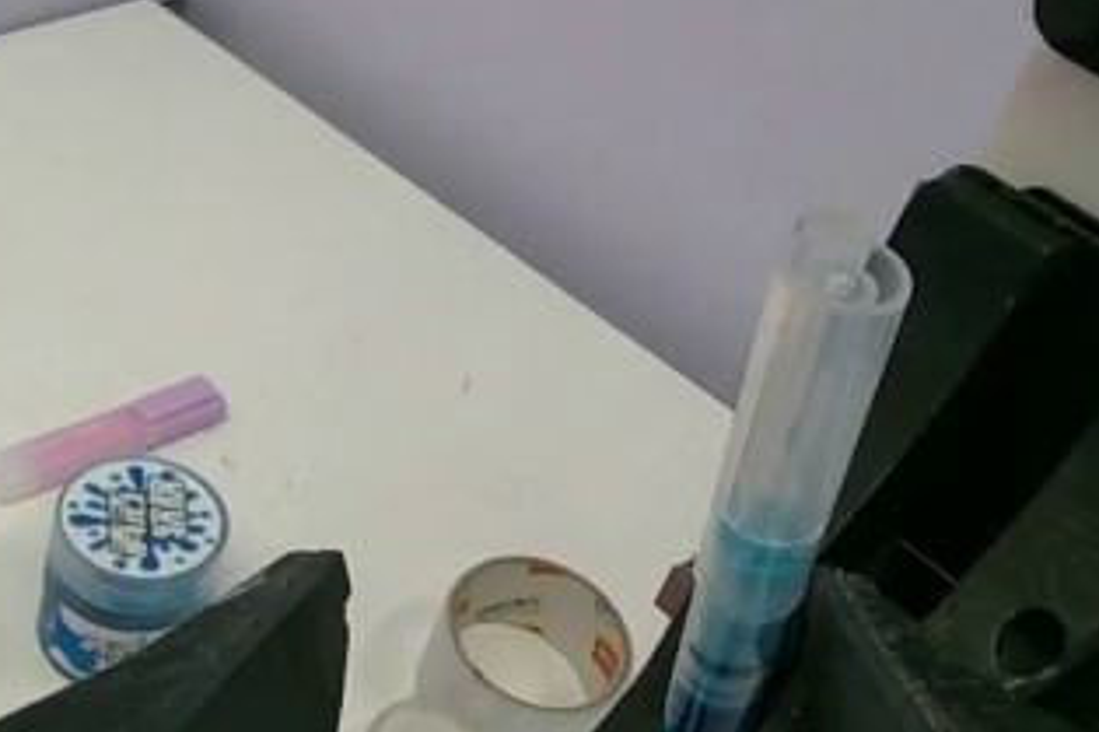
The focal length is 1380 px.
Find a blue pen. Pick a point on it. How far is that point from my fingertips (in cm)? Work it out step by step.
Where the fingertips would meet: at (566, 594), depth ≈ 14.9 cm
Blue pen: at (838, 302), depth ≈ 11.3 cm
Ahead = object depth − fingertip depth = 11.3 − 14.9 = -3.6 cm
Right of the fingertips ≈ 2.4 cm
Down from the fingertips ≈ -2.8 cm
Straight-line distance = √(ahead² + right² + down²) = √((-3.6)² + 2.4² + (-2.8)²) = 5.2 cm
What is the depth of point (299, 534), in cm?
62.8
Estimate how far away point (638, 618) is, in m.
0.672
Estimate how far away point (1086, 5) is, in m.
0.177
